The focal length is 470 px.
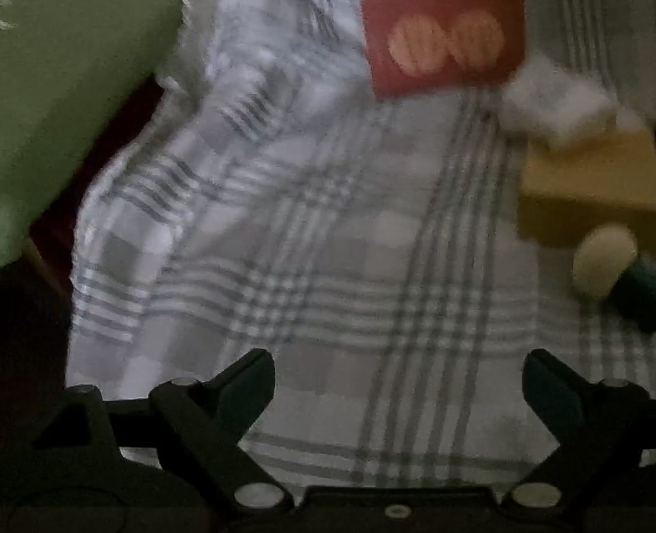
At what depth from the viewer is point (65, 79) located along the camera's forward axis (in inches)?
10.67

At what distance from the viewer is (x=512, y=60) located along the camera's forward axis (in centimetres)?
35.5

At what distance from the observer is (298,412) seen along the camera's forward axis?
8.45 inches

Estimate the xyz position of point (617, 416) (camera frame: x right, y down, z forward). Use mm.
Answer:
(55, 30, 75)

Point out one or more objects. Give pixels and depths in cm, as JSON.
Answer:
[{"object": "red card", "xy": [443, 38], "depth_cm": 35.0}, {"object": "grey plaid cover", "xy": [333, 278], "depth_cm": 25.9}]

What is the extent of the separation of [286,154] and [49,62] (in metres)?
0.193

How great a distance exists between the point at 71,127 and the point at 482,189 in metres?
0.280

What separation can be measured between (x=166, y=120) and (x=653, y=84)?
1.412 feet

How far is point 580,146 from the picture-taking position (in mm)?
241

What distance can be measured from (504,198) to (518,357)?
11.3 cm

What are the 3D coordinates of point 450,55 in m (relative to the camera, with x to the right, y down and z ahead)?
(0.100, -0.179, 0.359)

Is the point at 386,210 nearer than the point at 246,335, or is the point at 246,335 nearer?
the point at 246,335

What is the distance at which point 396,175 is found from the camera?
311mm

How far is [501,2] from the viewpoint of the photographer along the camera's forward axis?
1.056 feet

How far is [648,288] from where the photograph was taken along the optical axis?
0.592ft

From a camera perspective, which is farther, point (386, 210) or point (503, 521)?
point (386, 210)

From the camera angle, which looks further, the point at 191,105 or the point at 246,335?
the point at 191,105

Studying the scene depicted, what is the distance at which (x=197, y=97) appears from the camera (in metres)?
0.379
